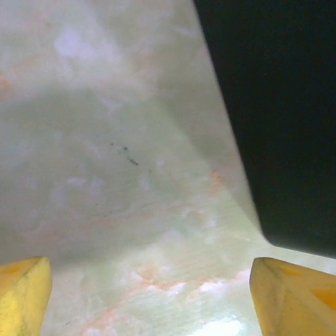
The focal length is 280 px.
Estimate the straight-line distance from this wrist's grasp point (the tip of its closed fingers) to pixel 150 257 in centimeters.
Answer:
4.9

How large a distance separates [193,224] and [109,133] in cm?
6.7

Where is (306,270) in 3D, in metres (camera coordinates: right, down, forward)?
(0.040, 0.030, 0.083)

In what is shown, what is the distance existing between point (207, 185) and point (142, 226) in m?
0.044

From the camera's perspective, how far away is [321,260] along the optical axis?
0.181m

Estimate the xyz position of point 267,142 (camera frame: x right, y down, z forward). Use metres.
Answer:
(0.051, -0.013, 0.146)

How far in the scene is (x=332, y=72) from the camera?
107mm

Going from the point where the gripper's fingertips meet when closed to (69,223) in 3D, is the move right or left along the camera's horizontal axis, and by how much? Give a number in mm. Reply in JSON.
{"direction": "left", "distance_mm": 41}

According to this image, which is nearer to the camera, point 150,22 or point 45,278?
point 45,278

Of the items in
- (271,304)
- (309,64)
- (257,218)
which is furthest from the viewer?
(257,218)

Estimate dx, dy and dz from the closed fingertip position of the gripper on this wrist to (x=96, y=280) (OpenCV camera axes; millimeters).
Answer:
(-28, 25, 35)

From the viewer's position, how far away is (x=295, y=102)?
0.124 m

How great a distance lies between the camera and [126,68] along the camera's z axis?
0.149m

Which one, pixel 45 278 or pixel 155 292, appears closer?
pixel 45 278

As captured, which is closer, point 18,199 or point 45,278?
point 45,278

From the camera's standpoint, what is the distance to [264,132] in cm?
14.6

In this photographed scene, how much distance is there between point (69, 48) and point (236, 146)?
0.355ft

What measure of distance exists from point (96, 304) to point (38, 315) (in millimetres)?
51

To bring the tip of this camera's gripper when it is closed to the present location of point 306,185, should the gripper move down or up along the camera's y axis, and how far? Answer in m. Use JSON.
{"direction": "up", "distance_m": 0.022}

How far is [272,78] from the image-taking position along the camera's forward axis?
0.133 metres

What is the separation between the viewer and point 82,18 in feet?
0.470

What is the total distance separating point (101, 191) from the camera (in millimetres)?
136

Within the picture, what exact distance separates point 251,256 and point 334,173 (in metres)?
0.071

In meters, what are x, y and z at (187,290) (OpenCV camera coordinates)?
(0.010, 0.065, 0.146)

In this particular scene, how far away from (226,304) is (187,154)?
0.280 feet

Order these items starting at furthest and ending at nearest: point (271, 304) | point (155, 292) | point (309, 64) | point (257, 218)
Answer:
1. point (257, 218)
2. point (155, 292)
3. point (309, 64)
4. point (271, 304)

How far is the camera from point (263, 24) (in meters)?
0.130
